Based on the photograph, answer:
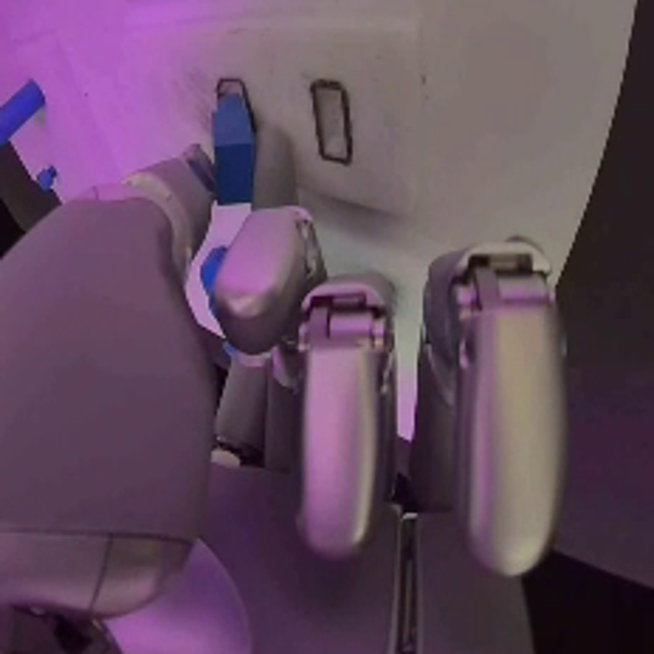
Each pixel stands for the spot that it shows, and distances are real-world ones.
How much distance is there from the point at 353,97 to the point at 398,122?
0.014 m

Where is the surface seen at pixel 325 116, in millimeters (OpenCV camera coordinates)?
(2, -50, 110)

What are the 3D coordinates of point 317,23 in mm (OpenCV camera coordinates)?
(1, -65, 91)

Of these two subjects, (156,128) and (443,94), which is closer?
(443,94)

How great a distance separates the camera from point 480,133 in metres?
0.101

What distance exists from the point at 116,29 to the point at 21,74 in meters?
0.103

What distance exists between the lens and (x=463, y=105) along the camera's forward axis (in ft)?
0.321

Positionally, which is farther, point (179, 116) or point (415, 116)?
point (179, 116)

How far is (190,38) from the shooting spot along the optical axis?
0.107m

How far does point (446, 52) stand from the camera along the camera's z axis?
89mm

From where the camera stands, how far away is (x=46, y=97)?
160mm

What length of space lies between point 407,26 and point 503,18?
0.079ft

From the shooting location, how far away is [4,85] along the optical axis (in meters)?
0.173

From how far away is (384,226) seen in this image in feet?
0.466

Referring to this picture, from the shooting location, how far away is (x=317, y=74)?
101 millimetres

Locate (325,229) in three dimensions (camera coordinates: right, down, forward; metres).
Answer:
(0.000, -0.032, 0.158)

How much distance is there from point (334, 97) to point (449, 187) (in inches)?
1.69

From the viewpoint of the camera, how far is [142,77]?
0.436ft

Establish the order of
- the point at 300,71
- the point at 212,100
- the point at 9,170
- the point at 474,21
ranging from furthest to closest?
the point at 9,170 > the point at 212,100 > the point at 300,71 > the point at 474,21

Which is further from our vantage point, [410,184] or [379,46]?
[410,184]

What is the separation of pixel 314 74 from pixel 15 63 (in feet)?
0.663

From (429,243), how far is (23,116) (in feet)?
0.712

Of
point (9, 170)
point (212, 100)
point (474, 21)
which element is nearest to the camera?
point (474, 21)
